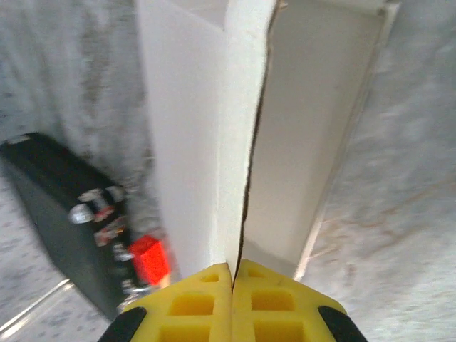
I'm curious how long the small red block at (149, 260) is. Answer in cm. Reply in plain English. Approximately 6.6 centimetres.
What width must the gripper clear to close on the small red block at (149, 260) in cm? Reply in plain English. Just about 4.4 centimetres.
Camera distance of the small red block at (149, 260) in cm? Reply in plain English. The small red block at (149, 260) sits about 35.8 centimetres away.
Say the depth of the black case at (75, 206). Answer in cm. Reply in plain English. Approximately 31.5 centimetres.
